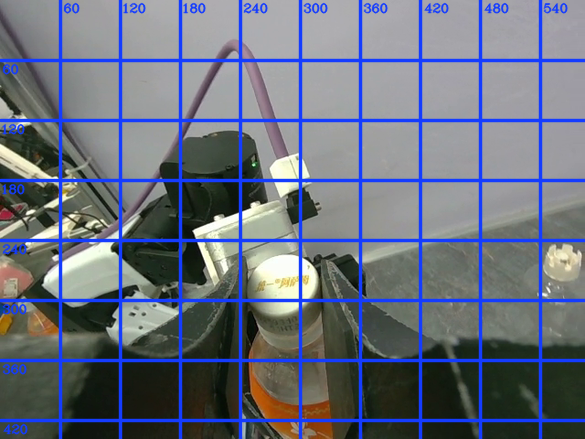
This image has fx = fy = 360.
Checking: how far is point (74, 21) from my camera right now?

499 millimeters.

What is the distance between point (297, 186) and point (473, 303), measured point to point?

510 millimeters.

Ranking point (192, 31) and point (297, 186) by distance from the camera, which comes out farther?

Point (192, 31).

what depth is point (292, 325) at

125 millimeters.

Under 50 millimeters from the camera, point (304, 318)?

No.

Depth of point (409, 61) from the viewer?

555 millimeters.

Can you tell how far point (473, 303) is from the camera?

574 millimeters.

